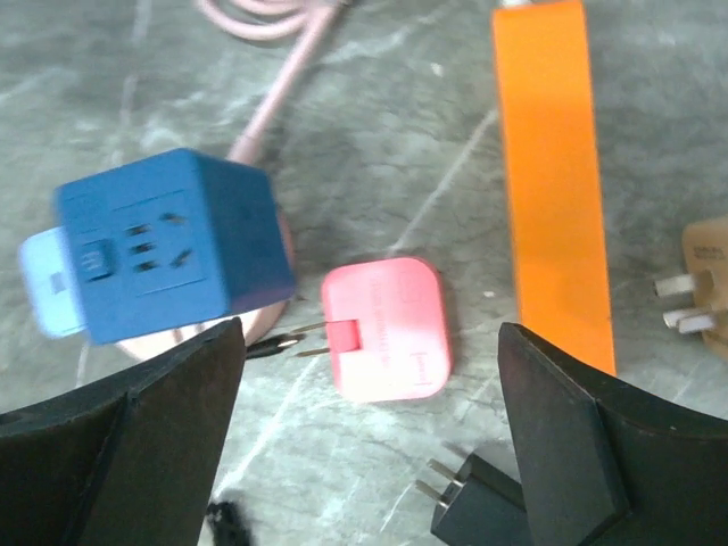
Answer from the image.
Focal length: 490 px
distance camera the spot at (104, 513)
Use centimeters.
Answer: 8.1 centimeters
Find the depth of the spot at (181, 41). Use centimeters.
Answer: 26.1 centimeters
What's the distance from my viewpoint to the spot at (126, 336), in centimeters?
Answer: 17.6 centimeters
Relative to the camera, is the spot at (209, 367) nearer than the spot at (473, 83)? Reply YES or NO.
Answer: YES
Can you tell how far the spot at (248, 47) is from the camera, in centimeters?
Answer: 25.2 centimeters
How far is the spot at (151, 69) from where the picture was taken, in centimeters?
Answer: 26.6 centimeters
